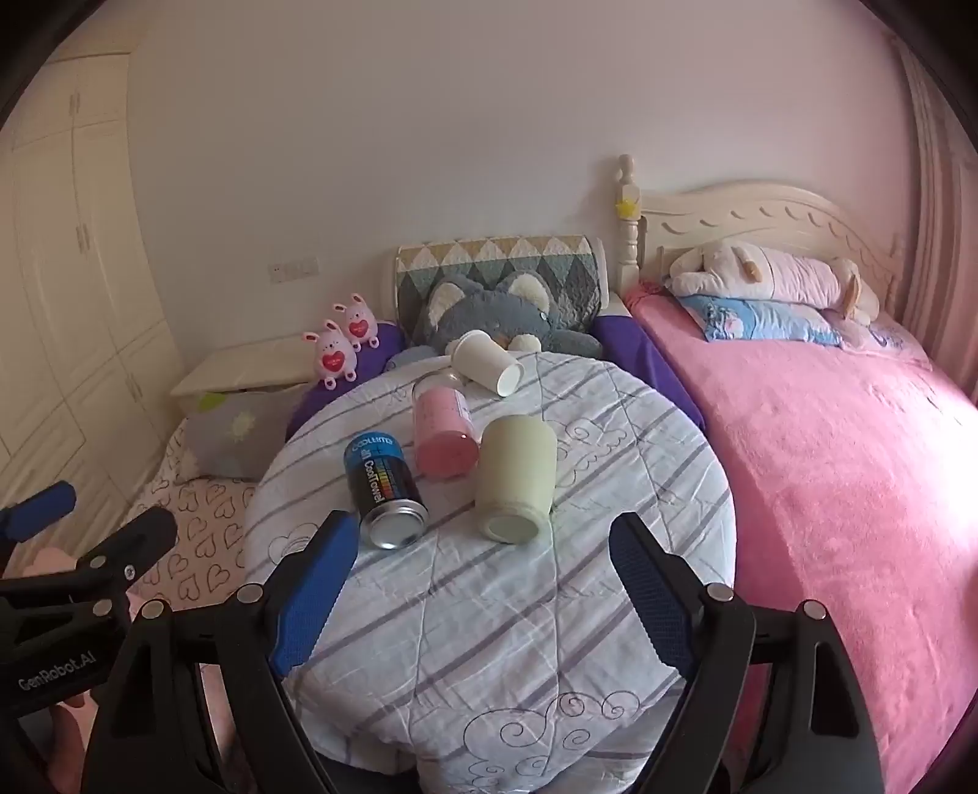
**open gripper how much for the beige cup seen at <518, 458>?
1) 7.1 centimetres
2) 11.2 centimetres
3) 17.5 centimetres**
1)

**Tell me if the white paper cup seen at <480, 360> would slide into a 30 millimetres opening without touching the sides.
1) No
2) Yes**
1)

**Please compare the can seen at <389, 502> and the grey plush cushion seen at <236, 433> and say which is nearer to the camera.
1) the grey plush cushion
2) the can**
2)

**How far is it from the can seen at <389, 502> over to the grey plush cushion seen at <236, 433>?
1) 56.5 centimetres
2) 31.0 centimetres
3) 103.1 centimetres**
3)

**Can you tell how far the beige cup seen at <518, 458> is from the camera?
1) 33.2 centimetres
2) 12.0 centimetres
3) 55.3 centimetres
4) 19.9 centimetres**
1)

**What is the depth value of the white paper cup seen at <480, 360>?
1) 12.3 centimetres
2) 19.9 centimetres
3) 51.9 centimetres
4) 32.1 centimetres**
3)

